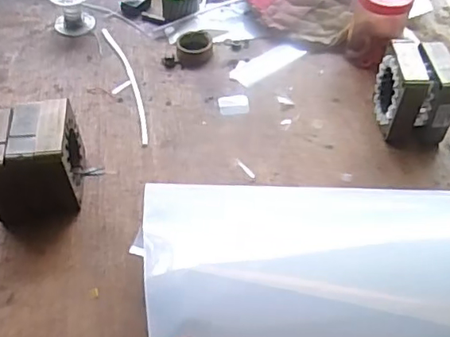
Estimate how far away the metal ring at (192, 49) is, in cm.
63.3
